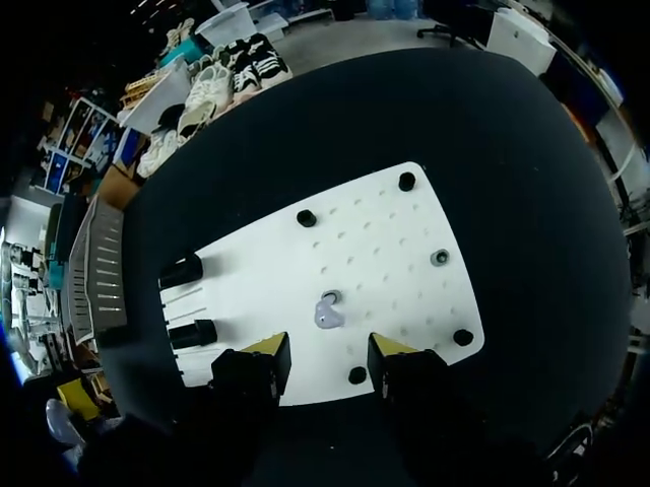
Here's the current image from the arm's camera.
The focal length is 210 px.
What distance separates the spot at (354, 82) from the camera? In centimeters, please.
18.8
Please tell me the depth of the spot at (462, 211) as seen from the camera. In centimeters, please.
14.5
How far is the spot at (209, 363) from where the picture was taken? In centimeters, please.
16.6
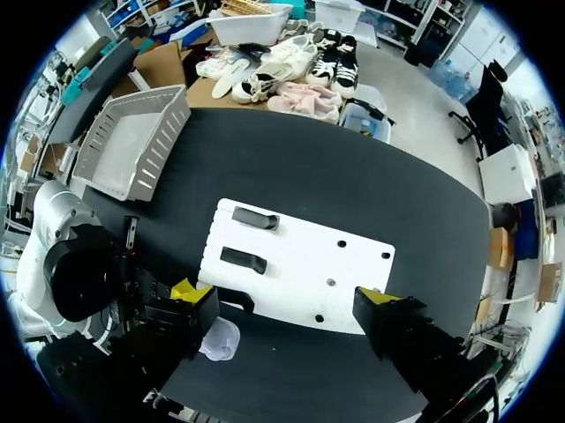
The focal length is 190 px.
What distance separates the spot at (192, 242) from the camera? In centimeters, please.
28.1
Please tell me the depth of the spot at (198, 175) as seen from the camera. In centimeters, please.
29.9
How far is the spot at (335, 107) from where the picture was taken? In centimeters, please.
49.6
